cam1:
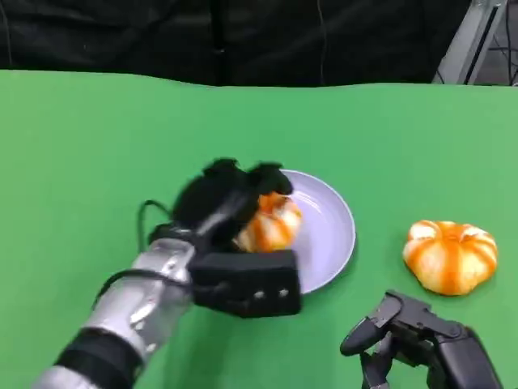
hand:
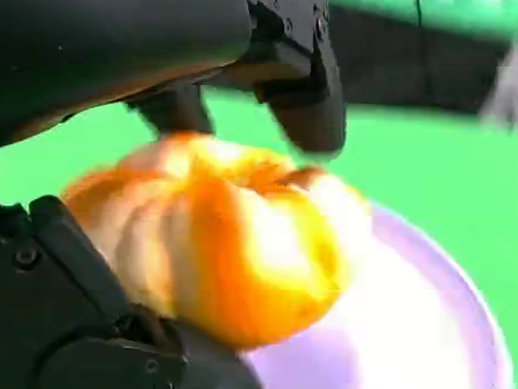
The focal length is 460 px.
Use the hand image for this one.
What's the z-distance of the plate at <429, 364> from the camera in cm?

19.1 cm

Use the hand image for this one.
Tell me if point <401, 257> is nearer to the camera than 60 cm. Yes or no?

yes

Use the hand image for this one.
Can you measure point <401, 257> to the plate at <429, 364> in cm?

6.0 cm

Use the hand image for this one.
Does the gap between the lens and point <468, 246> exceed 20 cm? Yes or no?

yes

